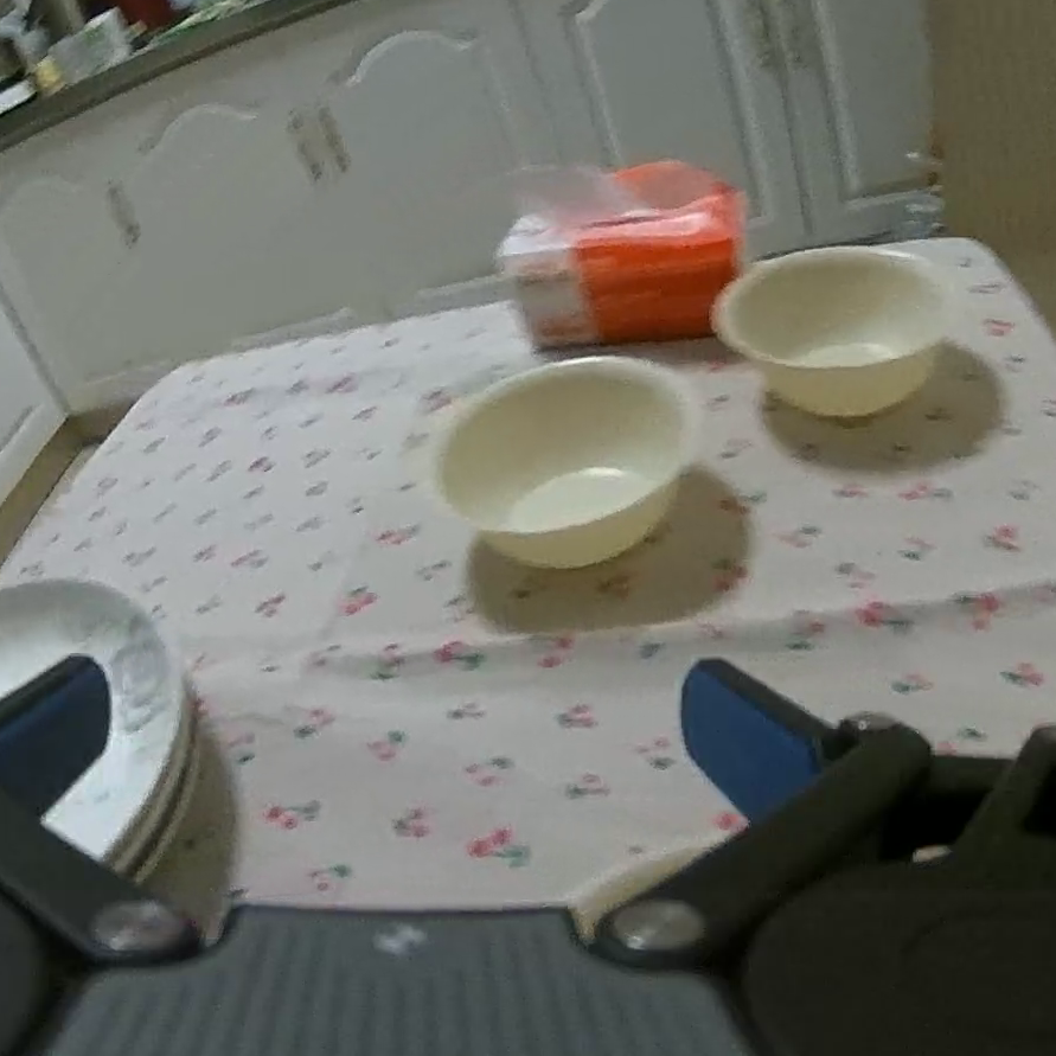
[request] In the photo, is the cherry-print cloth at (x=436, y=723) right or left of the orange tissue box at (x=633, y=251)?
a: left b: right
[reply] a
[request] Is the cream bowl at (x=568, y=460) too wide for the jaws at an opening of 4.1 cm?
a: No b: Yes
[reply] b
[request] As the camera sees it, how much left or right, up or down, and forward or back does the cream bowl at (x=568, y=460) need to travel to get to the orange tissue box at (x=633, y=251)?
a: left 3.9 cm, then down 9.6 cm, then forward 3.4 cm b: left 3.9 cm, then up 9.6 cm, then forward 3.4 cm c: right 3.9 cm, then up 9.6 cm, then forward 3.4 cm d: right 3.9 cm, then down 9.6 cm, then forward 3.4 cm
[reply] c
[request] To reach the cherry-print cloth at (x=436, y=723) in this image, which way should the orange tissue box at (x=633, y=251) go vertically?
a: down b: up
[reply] a
